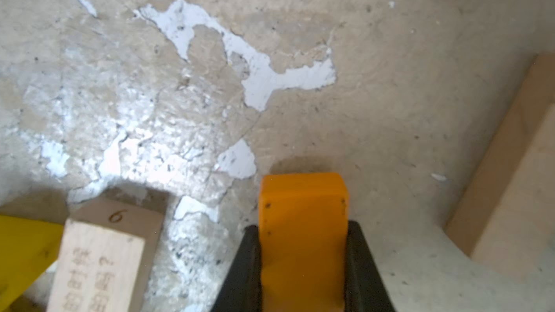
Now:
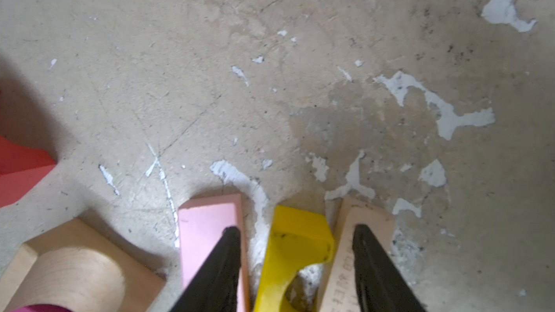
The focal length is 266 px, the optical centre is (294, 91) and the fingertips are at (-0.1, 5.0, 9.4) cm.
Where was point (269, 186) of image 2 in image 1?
out of view
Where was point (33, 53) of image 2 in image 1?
out of view
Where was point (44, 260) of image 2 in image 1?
out of view
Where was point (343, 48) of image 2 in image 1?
out of view
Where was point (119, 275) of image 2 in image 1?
out of view
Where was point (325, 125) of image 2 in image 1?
[56, 91]
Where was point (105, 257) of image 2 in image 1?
out of view
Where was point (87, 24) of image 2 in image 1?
out of view
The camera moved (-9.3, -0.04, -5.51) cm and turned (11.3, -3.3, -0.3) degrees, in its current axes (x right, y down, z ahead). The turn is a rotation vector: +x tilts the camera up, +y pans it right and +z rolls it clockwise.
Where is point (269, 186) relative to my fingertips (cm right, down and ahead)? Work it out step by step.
Same point in image 1: out of view, so can't triangulate
Depth ≈ 14.6 cm
Right of the camera ≈ -1.4 cm
Down from the camera ≈ 4.9 cm
From the fingertips = (right, down, depth) − fingertips = (-1.4, 4.9, 14.6) − (-0.1, 5.0, 9.4) = (-1.3, -0.1, 5.2) cm
Would the fingertips close on that exact spot? no
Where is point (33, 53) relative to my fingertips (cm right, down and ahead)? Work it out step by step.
Same point in image 1: out of view, so can't triangulate
Depth ≈ 14.9 cm
Right of the camera ≈ -14.7 cm
Down from the camera ≈ -2.0 cm
From the fingertips = (right, down, depth) − fingertips = (-14.7, -2.0, 14.9) − (-0.1, 5.0, 9.4) = (-14.6, -7.0, 5.5) cm
Would the fingertips close on that exact spot? no
